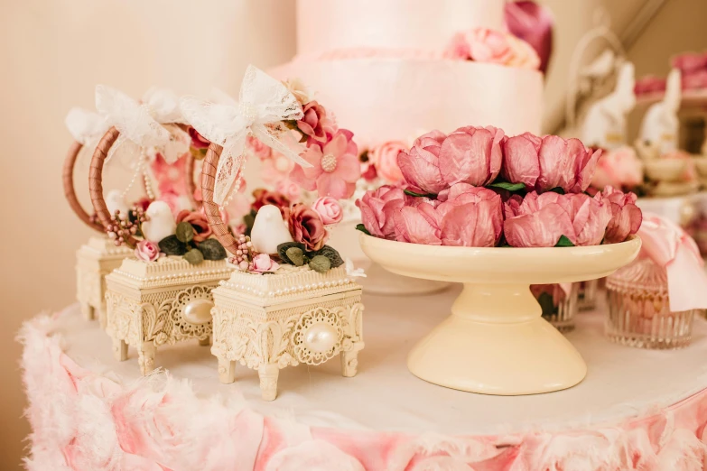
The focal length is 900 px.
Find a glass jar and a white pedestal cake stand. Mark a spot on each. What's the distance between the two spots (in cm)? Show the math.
Glass jar: pixel (645, 309), depth ≈ 74.7 cm
White pedestal cake stand: pixel (497, 312), depth ≈ 65.2 cm
Difference across the image ≈ 13.8 cm
Depth difference = 74.7 − 65.2 = 9.5 cm
Distance = √(difference across the image² + depth difference²) = √(13.8² + 9.5²) = 16.8 cm
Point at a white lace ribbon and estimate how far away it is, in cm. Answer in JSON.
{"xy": [246, 122], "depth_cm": 60.3}
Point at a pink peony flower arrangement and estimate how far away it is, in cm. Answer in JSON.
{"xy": [497, 194], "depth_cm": 59.9}
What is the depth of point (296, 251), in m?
0.62
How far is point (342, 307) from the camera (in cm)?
64.0
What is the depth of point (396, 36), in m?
0.92
